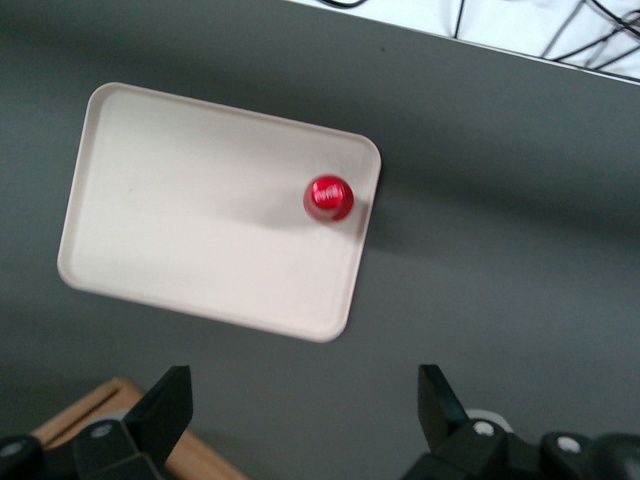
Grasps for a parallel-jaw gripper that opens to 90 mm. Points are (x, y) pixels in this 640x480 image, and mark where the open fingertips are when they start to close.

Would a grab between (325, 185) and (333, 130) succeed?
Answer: No

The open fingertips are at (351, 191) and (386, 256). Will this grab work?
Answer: No

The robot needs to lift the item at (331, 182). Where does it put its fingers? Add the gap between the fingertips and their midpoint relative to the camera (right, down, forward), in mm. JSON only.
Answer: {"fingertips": [[325, 224], [333, 168]], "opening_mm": 58, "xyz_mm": [5, -45, 396]}

